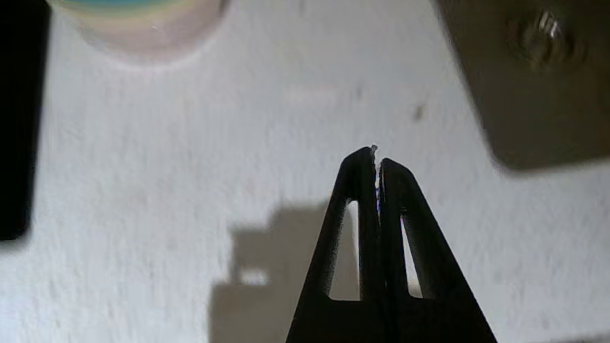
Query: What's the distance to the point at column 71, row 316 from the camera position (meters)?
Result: From the lens, the point at column 71, row 316 is about 0.256 m away.
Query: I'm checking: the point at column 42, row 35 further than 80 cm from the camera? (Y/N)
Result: N
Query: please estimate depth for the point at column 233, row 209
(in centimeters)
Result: The distance between the lens and the point at column 233, row 209 is 28.2 cm.
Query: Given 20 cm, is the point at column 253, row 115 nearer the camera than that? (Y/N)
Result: N
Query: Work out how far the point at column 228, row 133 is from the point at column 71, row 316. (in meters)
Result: In the real scene, the point at column 228, row 133 and the point at column 71, row 316 are separated by 0.142 m, point to point.
